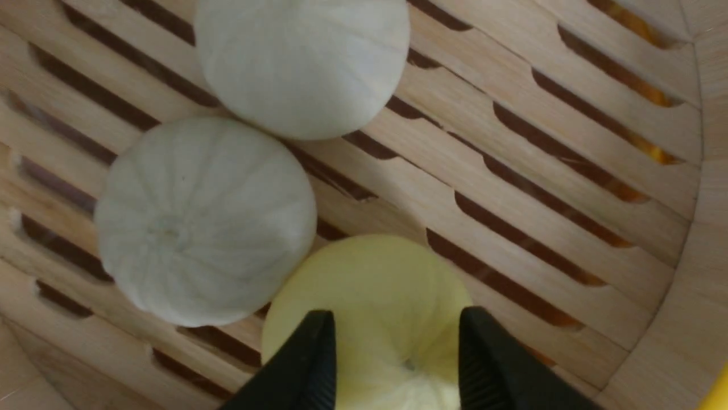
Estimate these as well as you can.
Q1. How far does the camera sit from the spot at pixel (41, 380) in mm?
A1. 151 millimeters

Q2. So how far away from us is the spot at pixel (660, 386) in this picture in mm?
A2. 133 millimeters

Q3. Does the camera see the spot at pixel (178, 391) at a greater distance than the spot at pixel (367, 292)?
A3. yes

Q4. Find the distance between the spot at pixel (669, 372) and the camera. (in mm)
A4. 132 millimeters

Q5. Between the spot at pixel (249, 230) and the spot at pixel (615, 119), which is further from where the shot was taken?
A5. the spot at pixel (615, 119)

